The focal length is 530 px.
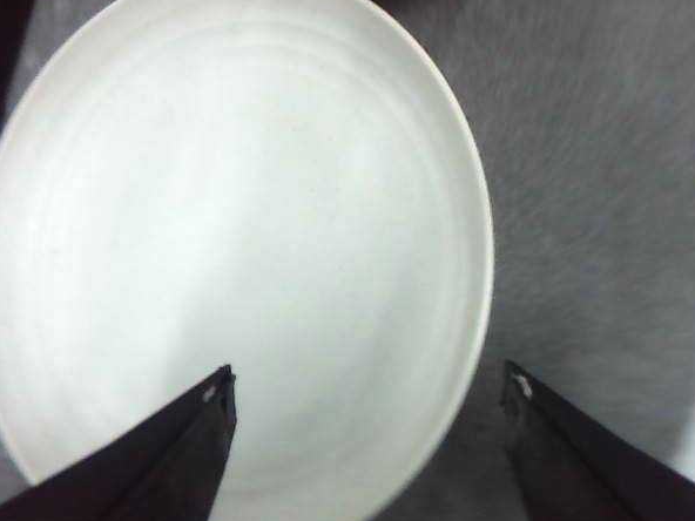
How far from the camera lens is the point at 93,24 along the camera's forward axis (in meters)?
0.22

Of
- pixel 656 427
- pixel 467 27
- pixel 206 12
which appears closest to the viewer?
pixel 656 427

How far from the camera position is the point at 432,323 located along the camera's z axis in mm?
178

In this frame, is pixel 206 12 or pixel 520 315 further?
pixel 206 12

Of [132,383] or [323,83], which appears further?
[132,383]

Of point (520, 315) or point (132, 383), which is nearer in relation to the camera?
point (520, 315)

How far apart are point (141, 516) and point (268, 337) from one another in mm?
120

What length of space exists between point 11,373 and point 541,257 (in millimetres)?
214

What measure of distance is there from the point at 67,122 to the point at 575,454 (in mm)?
232

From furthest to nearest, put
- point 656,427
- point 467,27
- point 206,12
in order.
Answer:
point 206,12 > point 467,27 > point 656,427

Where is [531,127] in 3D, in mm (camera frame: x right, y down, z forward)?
(60, -44, 172)

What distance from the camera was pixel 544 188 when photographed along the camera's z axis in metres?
0.17

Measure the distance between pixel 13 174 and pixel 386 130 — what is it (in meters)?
0.16

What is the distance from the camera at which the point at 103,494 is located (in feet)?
0.25

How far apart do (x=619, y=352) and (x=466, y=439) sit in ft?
0.18

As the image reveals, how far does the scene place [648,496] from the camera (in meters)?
0.07

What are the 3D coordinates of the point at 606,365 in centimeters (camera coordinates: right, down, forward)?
(8.0, 3.3, 16.3)

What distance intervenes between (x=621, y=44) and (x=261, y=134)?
0.424ft

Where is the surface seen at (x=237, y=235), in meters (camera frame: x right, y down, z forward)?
(-0.043, -0.010, 0.210)

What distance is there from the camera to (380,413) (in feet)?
0.60

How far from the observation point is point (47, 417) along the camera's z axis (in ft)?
0.73

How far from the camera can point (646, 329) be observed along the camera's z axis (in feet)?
0.53

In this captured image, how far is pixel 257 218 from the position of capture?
0.679ft
